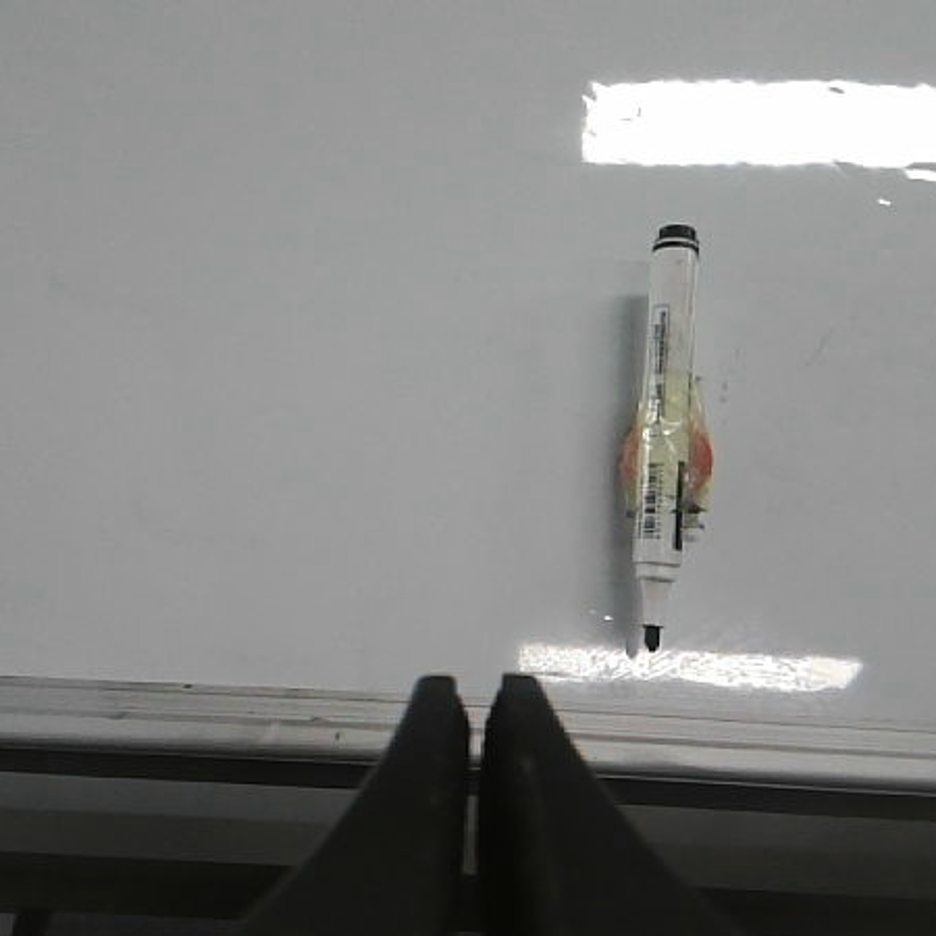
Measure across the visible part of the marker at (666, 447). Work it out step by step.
Actual size ≈ 12.1 cm
Edge pixels: (666, 227), (666, 606)
Size in pixels = 606 − 227 = 379 px
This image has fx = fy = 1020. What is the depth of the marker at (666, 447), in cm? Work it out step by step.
Depth = focal length × actual size ÷ size in pixels = 1020 × 12.1 ÷ 379 = 32.6 cm
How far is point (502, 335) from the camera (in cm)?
34.9
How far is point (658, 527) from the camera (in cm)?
31.3
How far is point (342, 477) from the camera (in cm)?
33.4
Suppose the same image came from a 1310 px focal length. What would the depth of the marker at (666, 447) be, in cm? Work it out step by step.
Depth = focal length × actual size ÷ size in pixels = 1310 × 12.1 ÷ 379 = 41.8 cm
